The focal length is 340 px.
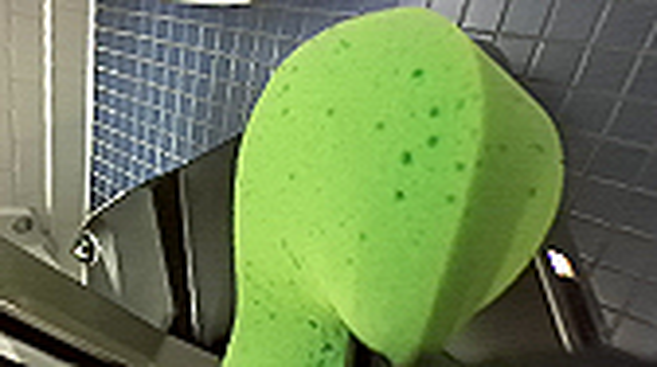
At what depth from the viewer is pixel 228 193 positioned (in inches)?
17.55

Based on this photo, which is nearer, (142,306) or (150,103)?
(142,306)

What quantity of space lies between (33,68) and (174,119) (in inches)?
15.82

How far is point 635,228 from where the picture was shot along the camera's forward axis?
0.436 meters

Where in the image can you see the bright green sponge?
[393,185]

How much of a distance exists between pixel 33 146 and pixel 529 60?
1.151 metres

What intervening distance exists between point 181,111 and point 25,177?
1.689 feet

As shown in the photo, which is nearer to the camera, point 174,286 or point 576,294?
point 576,294

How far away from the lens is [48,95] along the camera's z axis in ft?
2.969

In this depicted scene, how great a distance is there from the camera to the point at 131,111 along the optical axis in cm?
90.3

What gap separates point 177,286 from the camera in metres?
0.466

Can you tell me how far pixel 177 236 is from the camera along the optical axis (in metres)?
0.484

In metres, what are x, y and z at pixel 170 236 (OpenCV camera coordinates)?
(-0.208, 0.070, 0.477)

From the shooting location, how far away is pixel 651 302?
1.448 ft

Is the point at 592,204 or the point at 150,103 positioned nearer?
the point at 592,204

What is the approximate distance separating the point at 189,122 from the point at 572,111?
73.0 cm

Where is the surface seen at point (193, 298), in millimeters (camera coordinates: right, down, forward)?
(-174, 156, 473)

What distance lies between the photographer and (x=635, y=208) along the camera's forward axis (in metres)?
0.433
